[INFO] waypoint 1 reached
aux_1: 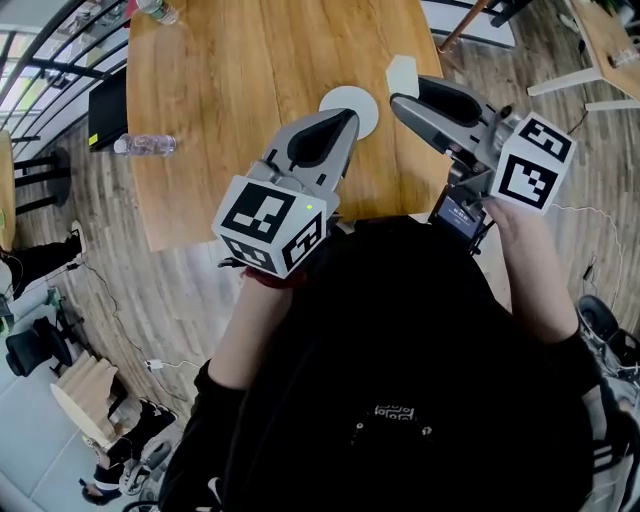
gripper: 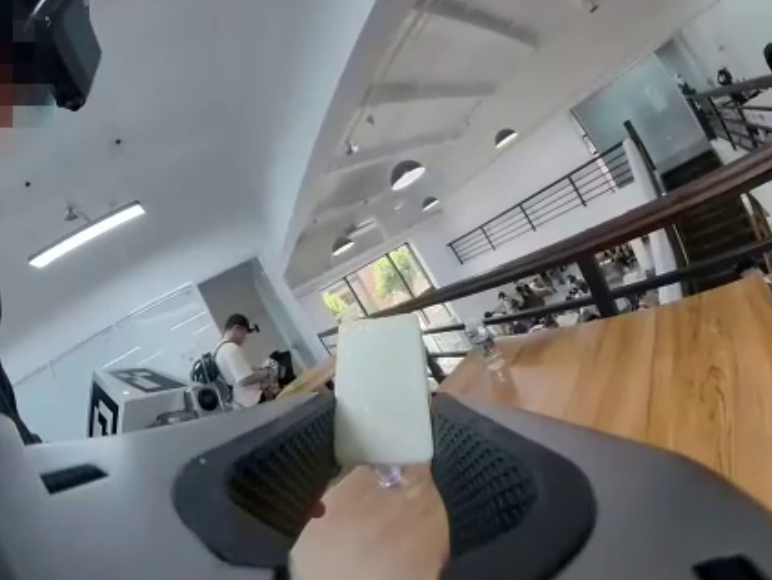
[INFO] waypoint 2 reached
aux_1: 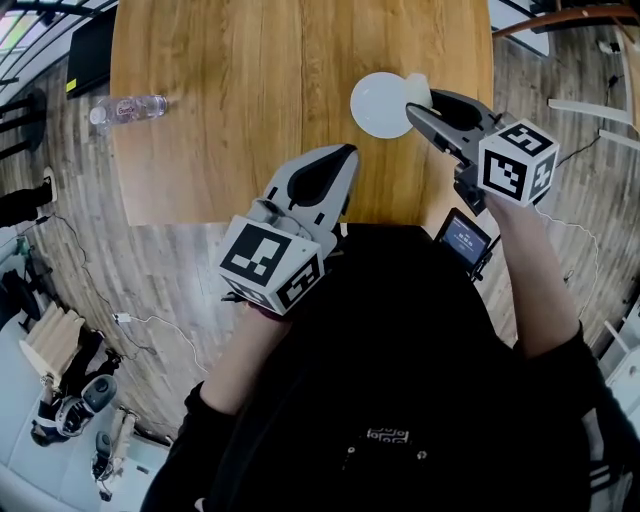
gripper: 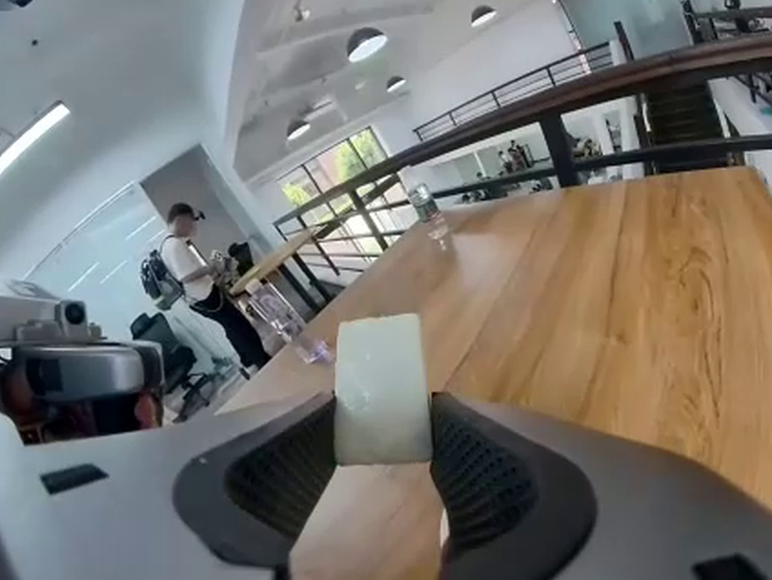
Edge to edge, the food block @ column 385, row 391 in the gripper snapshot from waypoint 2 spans 37 millimeters.
